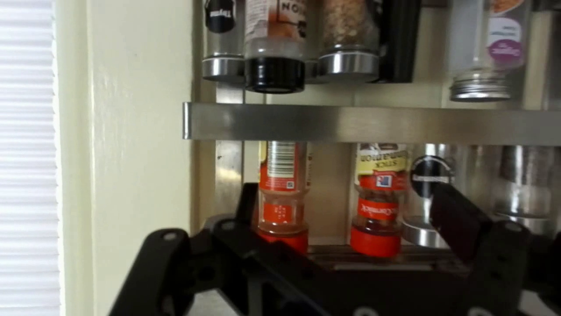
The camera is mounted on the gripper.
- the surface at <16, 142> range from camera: 36.8cm
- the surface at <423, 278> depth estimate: 9.2cm
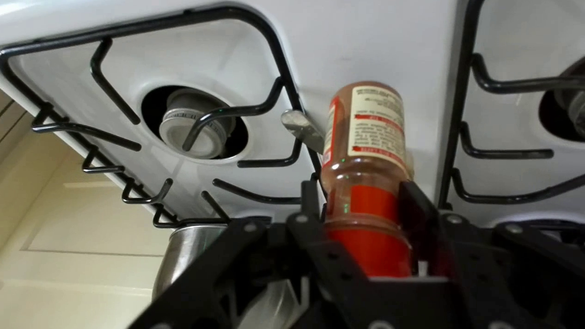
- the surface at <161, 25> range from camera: 20.7cm
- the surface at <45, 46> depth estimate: 23.6cm
